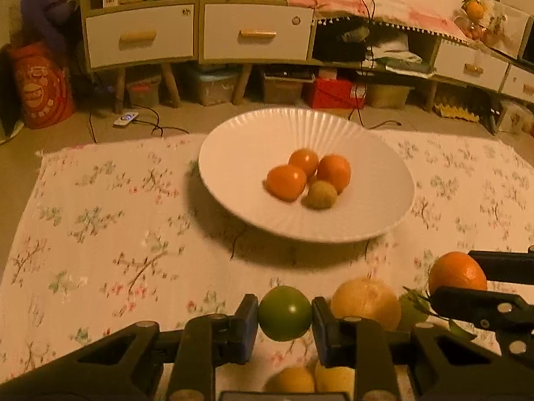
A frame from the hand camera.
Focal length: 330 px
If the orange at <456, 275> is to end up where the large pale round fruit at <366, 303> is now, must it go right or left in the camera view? left
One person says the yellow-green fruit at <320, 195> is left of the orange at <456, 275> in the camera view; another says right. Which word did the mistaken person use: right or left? right
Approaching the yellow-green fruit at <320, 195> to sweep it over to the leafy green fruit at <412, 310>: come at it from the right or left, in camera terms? left
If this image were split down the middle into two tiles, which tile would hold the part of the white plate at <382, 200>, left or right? right
